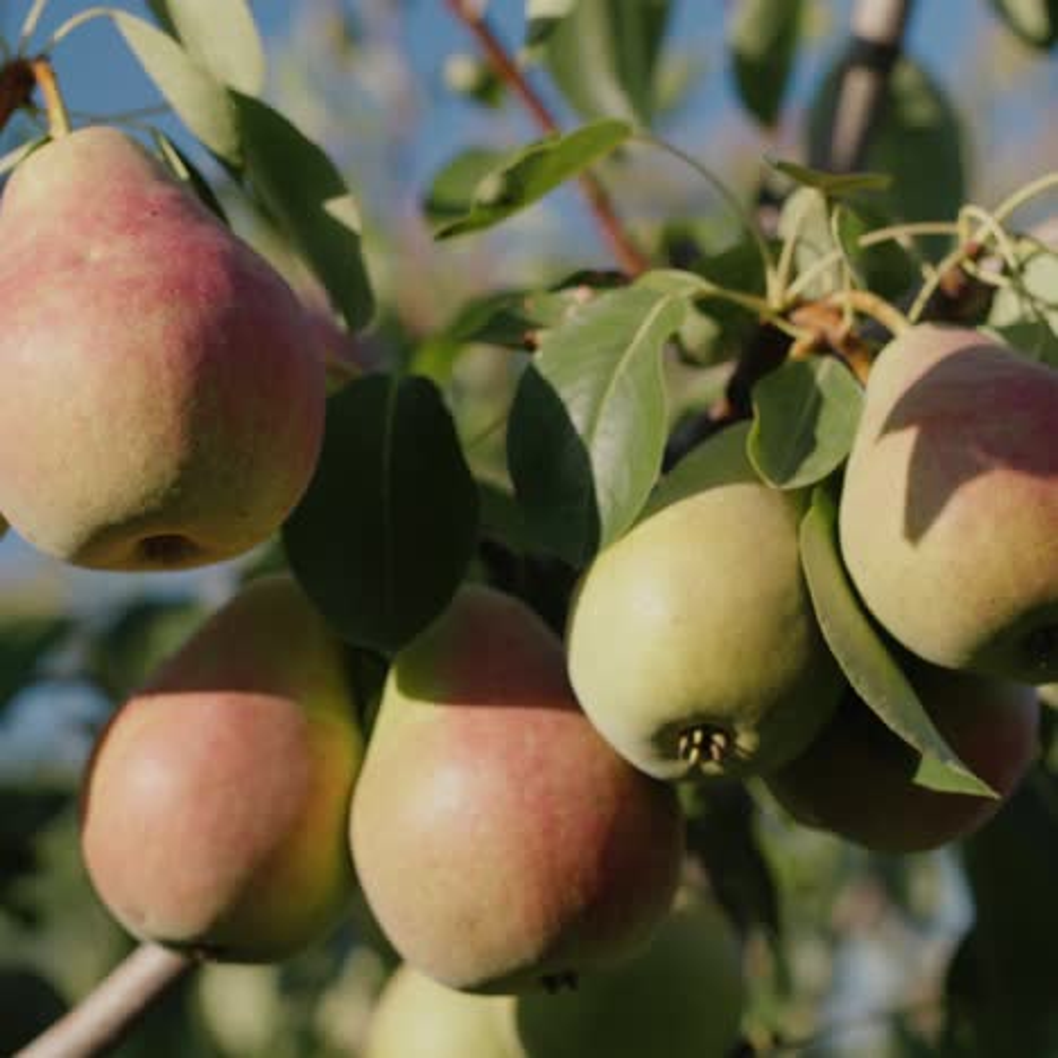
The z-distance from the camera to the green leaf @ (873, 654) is 55 centimeters.
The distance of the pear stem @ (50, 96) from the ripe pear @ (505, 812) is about 19 centimeters.
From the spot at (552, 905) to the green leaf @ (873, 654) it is 9 centimeters.
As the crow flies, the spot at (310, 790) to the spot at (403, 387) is 9 centimeters.
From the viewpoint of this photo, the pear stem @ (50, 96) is 61 centimeters away.
